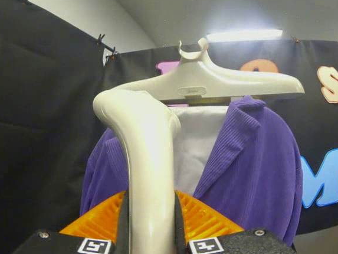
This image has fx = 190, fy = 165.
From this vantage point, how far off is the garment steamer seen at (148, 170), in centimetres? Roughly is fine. 12 cm
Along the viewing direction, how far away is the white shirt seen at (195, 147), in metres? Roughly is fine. 0.29 m
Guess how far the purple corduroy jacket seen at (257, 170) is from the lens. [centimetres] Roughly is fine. 23 cm
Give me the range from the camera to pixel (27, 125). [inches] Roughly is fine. 26 in
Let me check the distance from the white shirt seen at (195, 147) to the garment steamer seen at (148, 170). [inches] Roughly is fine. 7 in
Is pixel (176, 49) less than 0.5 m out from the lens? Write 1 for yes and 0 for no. 0
